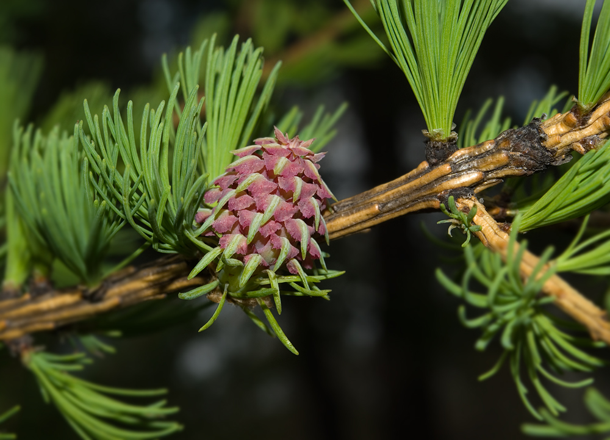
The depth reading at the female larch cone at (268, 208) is 7 centimetres.
